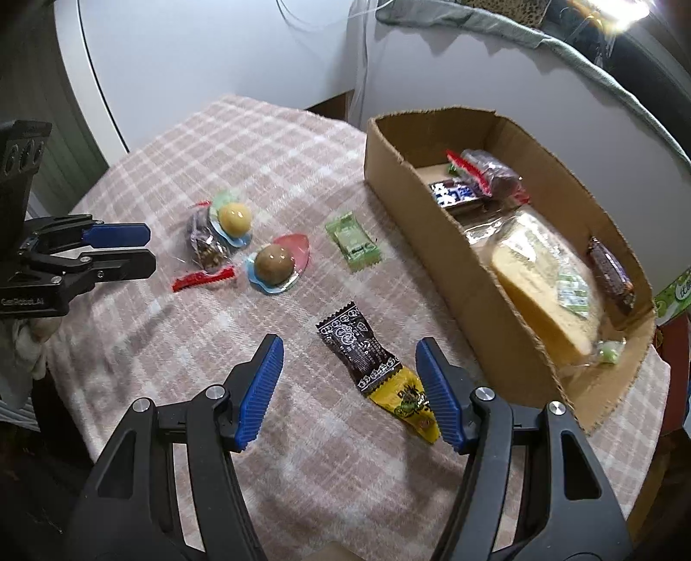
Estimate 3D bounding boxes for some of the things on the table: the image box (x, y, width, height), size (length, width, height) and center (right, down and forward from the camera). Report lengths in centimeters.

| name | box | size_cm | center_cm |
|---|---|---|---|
| brown round candy | [254, 244, 41, 43] | [2.6, 2.4, 1.5] | [-4.7, -0.9, 17.6] |
| yellow round candy | [218, 202, 34, 36] | [2.4, 2.3, 2.2] | [-8.3, -4.3, 19.0] |

